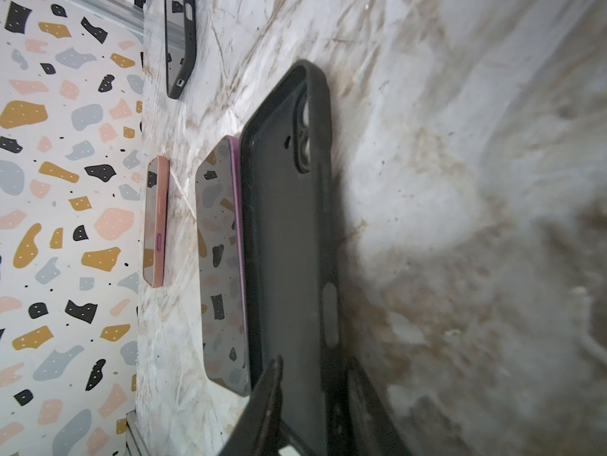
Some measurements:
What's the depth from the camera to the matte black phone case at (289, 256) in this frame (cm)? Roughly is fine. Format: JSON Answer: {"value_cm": 12}
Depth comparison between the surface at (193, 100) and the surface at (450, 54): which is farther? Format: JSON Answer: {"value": "surface at (193, 100)"}
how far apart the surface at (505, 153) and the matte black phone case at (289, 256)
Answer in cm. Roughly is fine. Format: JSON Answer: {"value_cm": 9}
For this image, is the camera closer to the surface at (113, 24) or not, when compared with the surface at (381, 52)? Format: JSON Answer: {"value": false}
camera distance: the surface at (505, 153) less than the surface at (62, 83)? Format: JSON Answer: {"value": true}
